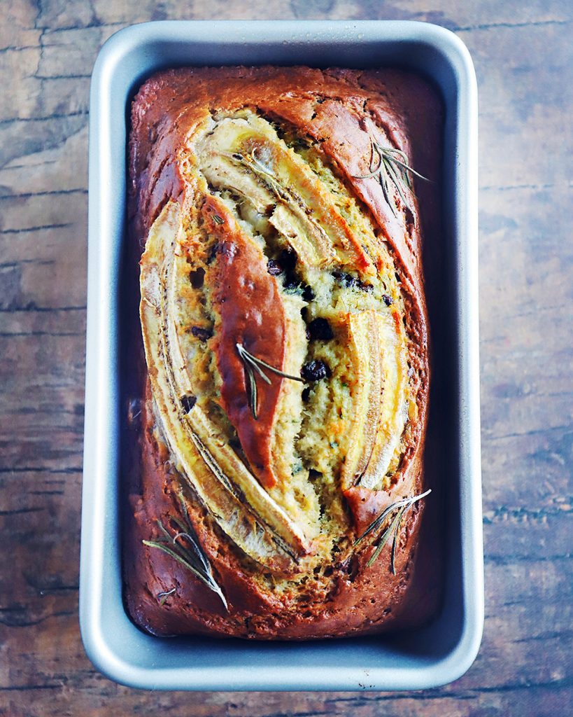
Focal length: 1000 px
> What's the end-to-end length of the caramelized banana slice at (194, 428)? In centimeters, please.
about 12.9 cm
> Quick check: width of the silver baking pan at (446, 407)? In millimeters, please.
about 145 mm
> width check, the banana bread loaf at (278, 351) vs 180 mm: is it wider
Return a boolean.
false
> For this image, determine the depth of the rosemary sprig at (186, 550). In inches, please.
about 14.2 in
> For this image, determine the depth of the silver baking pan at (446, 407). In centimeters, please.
about 38.4 cm
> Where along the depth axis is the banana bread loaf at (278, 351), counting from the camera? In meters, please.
about 0.343 m
